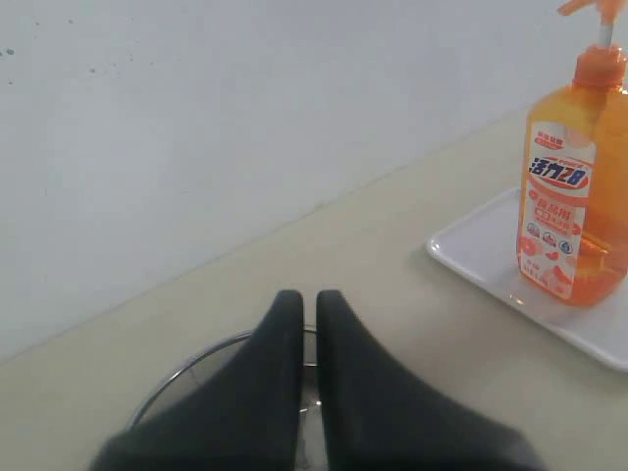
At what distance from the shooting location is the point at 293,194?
0.679 metres

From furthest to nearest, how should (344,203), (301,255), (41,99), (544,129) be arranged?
(344,203)
(301,255)
(41,99)
(544,129)

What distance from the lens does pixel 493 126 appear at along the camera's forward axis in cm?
82.5

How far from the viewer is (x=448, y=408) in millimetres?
63

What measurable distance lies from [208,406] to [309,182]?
2.038 feet

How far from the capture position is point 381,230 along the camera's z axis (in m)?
0.654

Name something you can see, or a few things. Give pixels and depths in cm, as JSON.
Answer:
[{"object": "orange soap bottle", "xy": [601, 167], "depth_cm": 38.5}]

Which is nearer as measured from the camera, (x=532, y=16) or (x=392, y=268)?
(x=392, y=268)

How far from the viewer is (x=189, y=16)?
0.503 metres

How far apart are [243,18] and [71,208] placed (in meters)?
0.281

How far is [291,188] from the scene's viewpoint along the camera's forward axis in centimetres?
67.3

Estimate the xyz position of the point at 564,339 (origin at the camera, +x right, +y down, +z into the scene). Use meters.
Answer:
(0.238, 0.118, 0.459)

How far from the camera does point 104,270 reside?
1.928 feet

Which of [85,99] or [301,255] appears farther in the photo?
[301,255]

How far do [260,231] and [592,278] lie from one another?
0.404 metres

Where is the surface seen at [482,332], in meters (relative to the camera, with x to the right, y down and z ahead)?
(0.169, 0.118, 0.483)

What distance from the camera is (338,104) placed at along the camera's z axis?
0.645 m

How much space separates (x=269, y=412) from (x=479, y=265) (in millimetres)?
538
